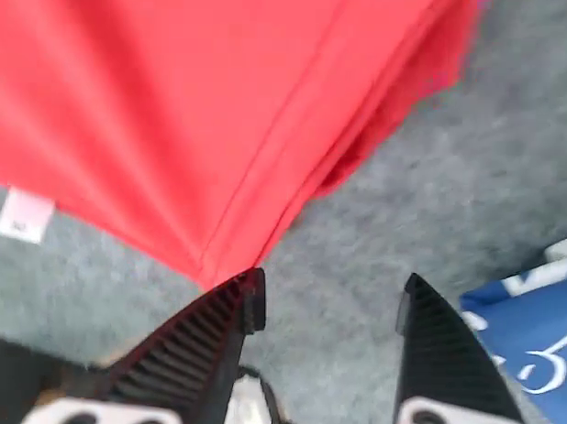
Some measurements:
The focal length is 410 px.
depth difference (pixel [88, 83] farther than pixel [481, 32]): 2.4cm
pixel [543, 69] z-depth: 13.9cm
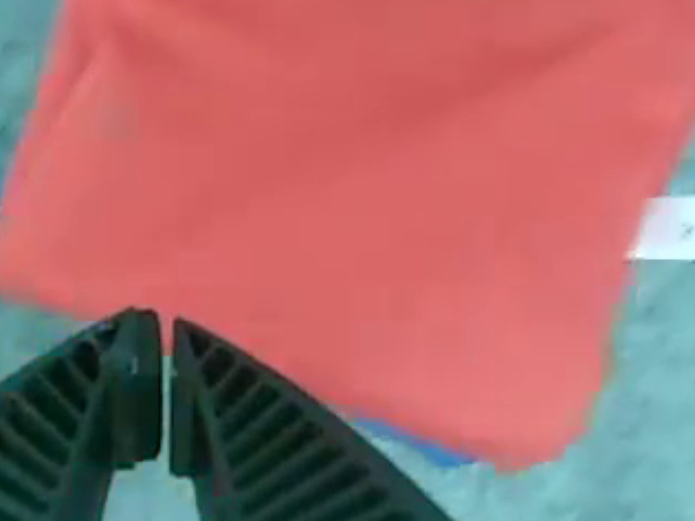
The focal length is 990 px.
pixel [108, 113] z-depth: 21.8cm
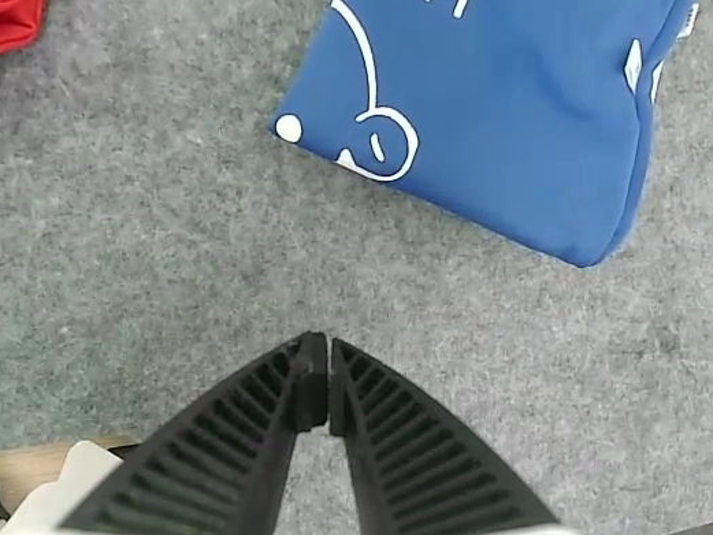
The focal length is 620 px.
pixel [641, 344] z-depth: 31.2cm
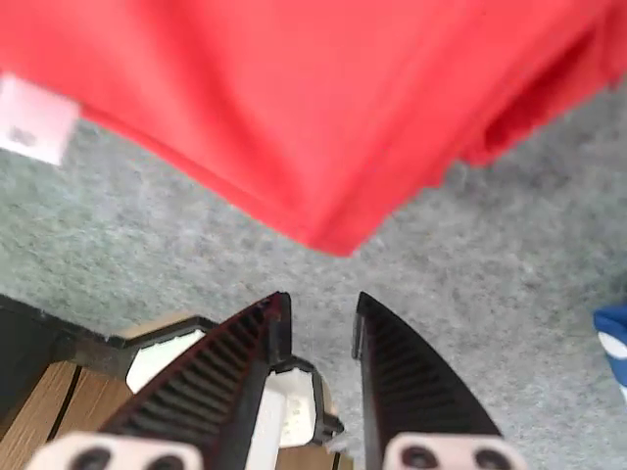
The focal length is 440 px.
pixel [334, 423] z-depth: 27.7cm
